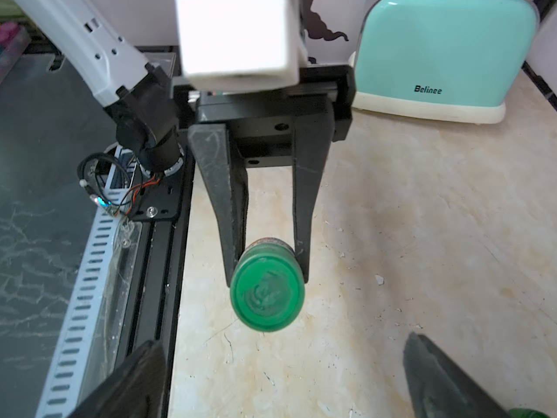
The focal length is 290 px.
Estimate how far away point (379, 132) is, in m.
0.54
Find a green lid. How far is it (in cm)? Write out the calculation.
Position in the image: (268, 282)
Opposite edges: (230, 284), (303, 284)
Size in the image = 303 - 230 = 73 px
Actual size ~ 3.2 cm
Distance = focal length * actual size / size in the image = 290 * 3.2 / 73 = 12.7 cm
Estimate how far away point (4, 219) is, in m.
0.42
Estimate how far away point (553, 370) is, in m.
0.34
